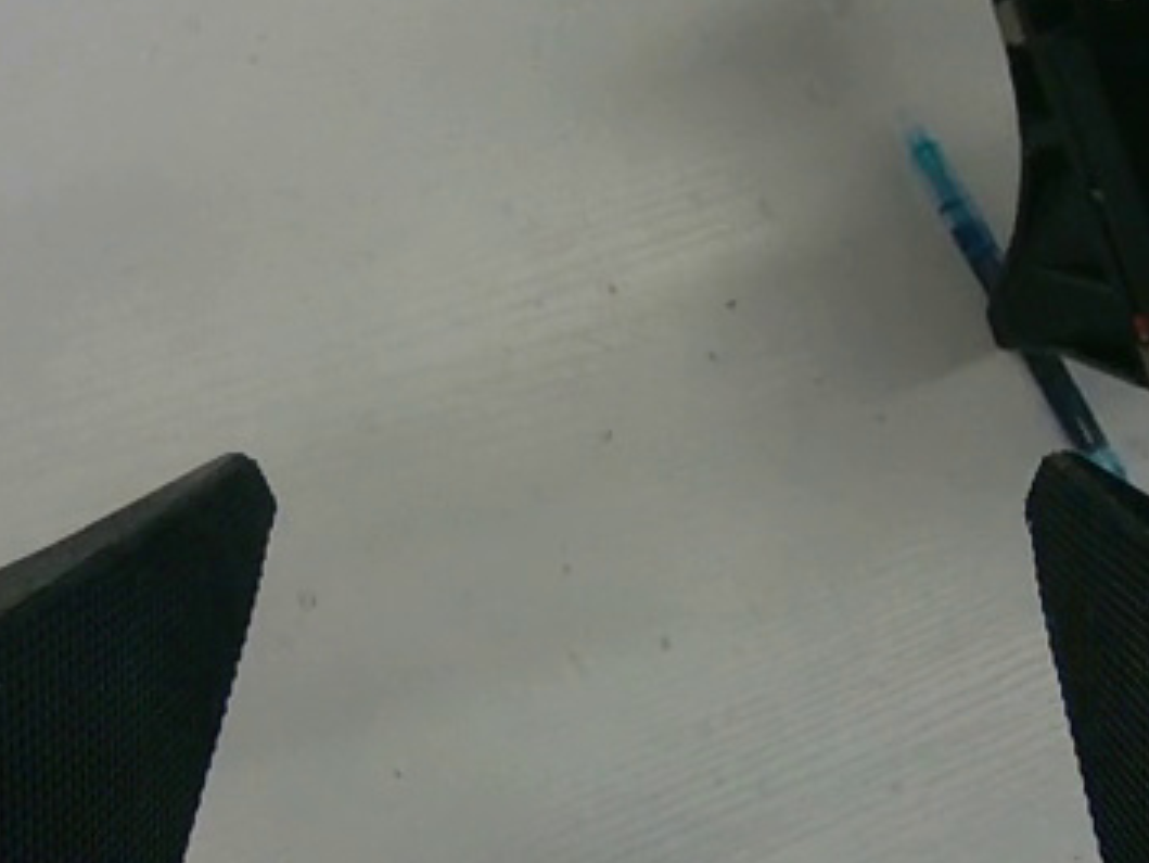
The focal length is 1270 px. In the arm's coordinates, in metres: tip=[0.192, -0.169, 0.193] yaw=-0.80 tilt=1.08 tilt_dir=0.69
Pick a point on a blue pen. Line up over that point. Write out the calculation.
Blue pen: at (955, 203)
Spot straight below the gripper: (550, 597)
Offset right in the picture ≈ 0.112 m
Offset up in the picture ≈ 0.111 m
Picture right, in the arm's axes = (cos(yaw), sin(yaw)) = (cos(-0.80), sin(-0.80)) = (0.697, -0.717)
Picture up, in the arm's axes = (-sin(yaw), cos(yaw)) = (0.717, 0.697)
Move = offset right * picture right + offset up * picture up = 0.112 * (0.697, -0.717) + 0.111 * (0.717, 0.697) = (0.158, -0.003) m
Target = tip + move = (0.192, -0.169) + (0.158, -0.003) = (0.350, -0.172) m
Length of the move = sqrt(0.158^2 + (-0.003)^2) = 0.158 m
Lined up before the move (within 0.02 m)? 0.158 >= 0.02, so no
